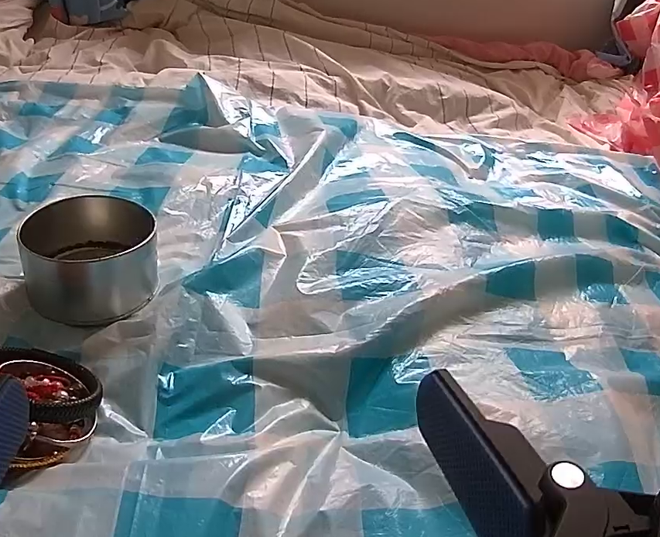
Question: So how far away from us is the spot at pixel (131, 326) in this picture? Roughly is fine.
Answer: I'd estimate 27 cm.

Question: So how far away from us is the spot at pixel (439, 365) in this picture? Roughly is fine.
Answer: I'd estimate 29 cm.

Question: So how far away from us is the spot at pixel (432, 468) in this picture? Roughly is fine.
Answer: I'd estimate 22 cm.

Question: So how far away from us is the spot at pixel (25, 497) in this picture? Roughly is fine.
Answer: I'd estimate 16 cm.

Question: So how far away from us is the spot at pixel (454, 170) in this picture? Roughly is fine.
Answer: I'd estimate 59 cm.

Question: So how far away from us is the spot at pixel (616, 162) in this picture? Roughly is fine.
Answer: I'd estimate 68 cm.

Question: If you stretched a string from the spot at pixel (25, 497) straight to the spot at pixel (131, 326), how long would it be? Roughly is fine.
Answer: My estimate is 13 cm.

